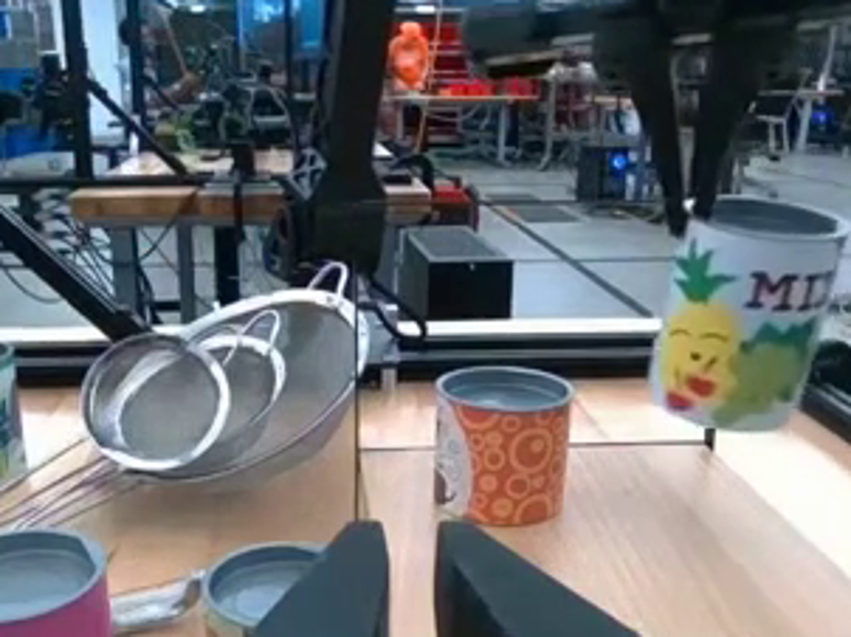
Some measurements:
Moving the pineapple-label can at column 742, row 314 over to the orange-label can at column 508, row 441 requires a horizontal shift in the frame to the left.
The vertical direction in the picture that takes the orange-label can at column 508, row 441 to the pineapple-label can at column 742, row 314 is up.
